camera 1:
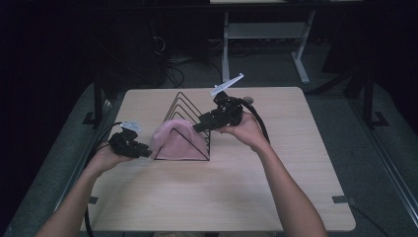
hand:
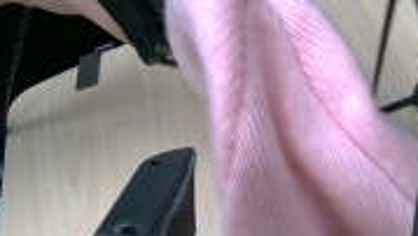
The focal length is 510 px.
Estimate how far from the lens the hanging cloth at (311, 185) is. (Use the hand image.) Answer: About 13.7 cm
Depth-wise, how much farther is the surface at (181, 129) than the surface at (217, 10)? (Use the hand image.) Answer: About 26.2 cm
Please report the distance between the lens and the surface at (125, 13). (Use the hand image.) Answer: About 28.1 cm
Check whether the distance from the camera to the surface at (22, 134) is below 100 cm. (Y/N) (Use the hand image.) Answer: Y
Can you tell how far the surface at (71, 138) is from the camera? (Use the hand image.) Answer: About 43.6 cm
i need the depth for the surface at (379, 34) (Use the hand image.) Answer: About 37.4 cm
